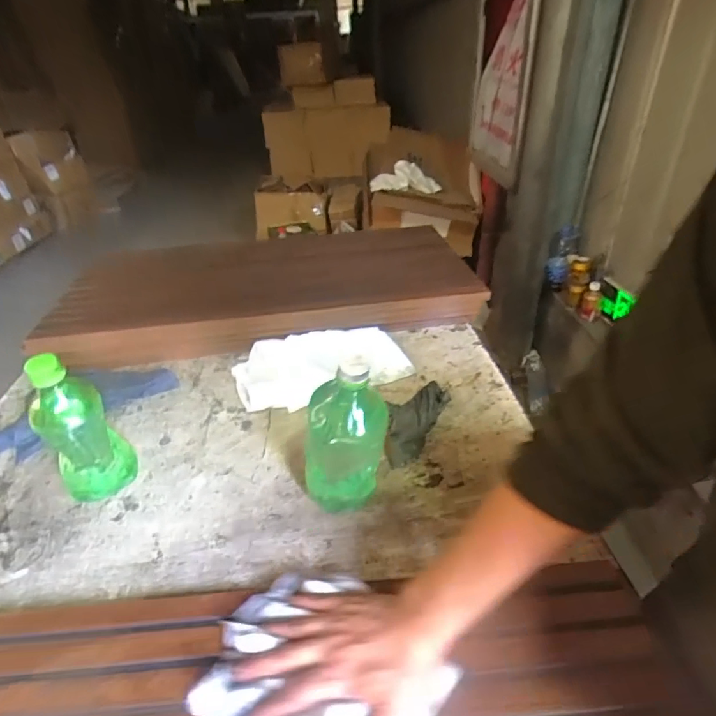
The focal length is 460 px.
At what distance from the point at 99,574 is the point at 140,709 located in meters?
0.16

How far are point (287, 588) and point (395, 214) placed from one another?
7.710 ft

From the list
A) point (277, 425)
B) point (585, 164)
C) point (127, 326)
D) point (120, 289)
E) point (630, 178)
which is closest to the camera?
point (277, 425)

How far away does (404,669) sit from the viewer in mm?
344

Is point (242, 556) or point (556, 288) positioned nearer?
point (242, 556)

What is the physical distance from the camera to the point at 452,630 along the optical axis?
348 mm

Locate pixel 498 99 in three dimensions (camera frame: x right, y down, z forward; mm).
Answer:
(681, -1258, 2230)

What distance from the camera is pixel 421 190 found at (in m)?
2.76

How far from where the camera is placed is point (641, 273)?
5.143 feet

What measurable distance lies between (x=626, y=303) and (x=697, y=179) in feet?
1.33

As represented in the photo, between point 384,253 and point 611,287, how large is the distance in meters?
1.06

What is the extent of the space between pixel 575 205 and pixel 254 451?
1715 millimetres

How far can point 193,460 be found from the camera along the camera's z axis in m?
0.60

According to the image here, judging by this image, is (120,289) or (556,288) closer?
(120,289)

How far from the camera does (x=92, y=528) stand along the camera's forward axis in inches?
20.64

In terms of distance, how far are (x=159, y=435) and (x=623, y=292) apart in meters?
1.50

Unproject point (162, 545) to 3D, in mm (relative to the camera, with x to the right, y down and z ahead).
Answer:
(-215, 206, 503)

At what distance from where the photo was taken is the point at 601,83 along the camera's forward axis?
1.61m

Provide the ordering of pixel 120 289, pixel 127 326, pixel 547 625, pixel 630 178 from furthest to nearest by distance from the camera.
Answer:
pixel 630 178
pixel 120 289
pixel 127 326
pixel 547 625

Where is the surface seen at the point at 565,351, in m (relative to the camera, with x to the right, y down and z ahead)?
(0.834, -0.027, 1.841)

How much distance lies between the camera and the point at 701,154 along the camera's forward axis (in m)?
1.29

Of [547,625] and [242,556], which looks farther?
[242,556]

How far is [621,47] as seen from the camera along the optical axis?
1.57 metres
